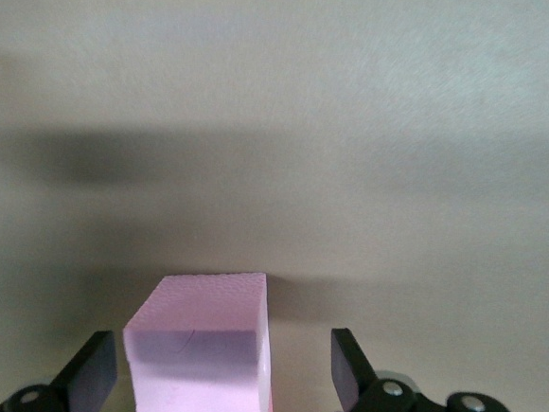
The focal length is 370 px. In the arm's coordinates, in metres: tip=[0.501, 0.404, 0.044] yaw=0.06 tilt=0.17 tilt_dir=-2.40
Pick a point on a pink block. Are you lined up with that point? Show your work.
Pink block: pixel (196, 340)
Where the gripper would land: (224, 333)
Error right in the image ≈ -0.010 m
Error up in the image ≈ 0.004 m
Image right, in the arm's axes = (cos(yaw), sin(yaw)) = (cos(0.06), sin(0.06)) = (0.998, 0.060)
Image up, in the arm's axes = (-sin(yaw), cos(yaw)) = (-0.060, 0.998)
Move = error right * image right + error up * image up = -0.010 * (0.998, 0.060) + 0.004 * (-0.060, 0.998) = (-0.010, 0.003) m
Goal = tip + move = (0.501, 0.404) + (-0.010, 0.003) = (0.491, 0.407) m
Distance to move = sqrt((-0.010)^2 + 0.003^2) = 0.010 m
Lined up (within 0.02 m)? 0.010 < 0.02, so yes
